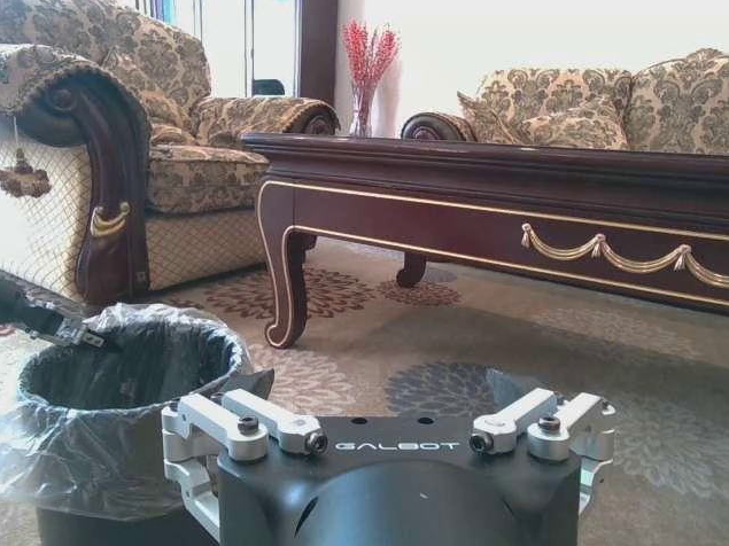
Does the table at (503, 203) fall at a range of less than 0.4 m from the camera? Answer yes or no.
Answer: No.
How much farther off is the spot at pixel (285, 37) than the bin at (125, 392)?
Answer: 2.428 m.
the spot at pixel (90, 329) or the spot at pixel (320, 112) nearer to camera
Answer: The spot at pixel (90, 329).
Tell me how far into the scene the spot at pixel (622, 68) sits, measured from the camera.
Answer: 2.386 m.
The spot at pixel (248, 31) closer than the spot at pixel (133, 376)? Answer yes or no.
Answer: No.
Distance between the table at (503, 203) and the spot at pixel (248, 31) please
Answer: 2.964 m.
